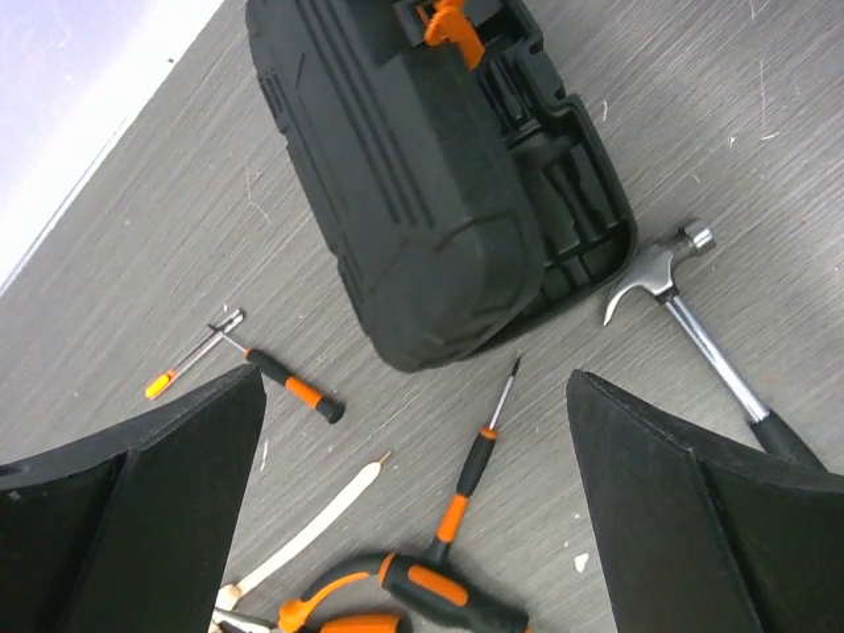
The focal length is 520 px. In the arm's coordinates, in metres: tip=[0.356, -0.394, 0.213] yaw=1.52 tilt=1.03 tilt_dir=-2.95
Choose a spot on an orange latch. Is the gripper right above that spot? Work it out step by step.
Orange latch: at (450, 25)
Where the gripper would land: (530, 373)
Offset right in the image ≈ -0.002 m
Offset up in the image ≈ 0.135 m
Image right, in the arm's axes = (cos(yaw), sin(yaw)) = (cos(1.52), sin(1.52)) = (0.051, 0.999)
Image up, in the arm's axes = (-sin(yaw), cos(yaw)) = (-0.999, 0.051)
Move = offset right * image right + offset up * image up = -0.002 * (0.051, 0.999) + 0.135 * (-0.999, 0.051) = (-0.135, 0.005) m
Goal = tip + move = (0.356, -0.394) + (-0.135, 0.005) = (0.221, -0.389) m
Distance to move = sqrt((-0.135)^2 + 0.005^2) = 0.135 m
Lined up (within 0.02 m)? 0.135 >= 0.02, so no
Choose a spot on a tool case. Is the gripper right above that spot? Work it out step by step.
Tool case: at (464, 190)
Where the gripper would land: (530, 373)
Offset right in the image ≈ 0.005 m (measured parallel to the ground, though from here the point appears left of the landing spot)
Offset up in the image ≈ 0.066 m
Image right, in the arm's axes = (cos(yaw), sin(yaw)) = (cos(1.52), sin(1.52)) = (0.051, 0.999)
Image up, in the arm's axes = (-sin(yaw), cos(yaw)) = (-0.999, 0.051)
Move = offset right * image right + offset up * image up = 0.005 * (0.051, 0.999) + 0.066 * (-0.999, 0.051) = (-0.066, 0.008) m
Goal = tip + move = (0.356, -0.394) + (-0.066, 0.008) = (0.290, -0.386) m
Distance to move = sqrt((-0.066)^2 + 0.008^2) = 0.066 m
Lined up (within 0.02 m)? 0.066 >= 0.02, so no
